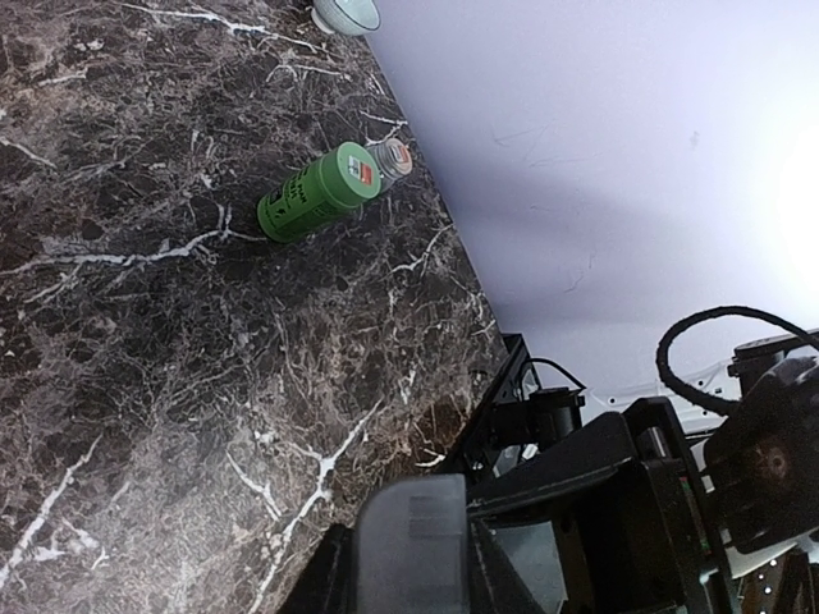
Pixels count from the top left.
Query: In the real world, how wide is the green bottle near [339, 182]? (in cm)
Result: 4.7cm.
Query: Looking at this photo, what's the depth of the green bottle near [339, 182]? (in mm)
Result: 315mm.
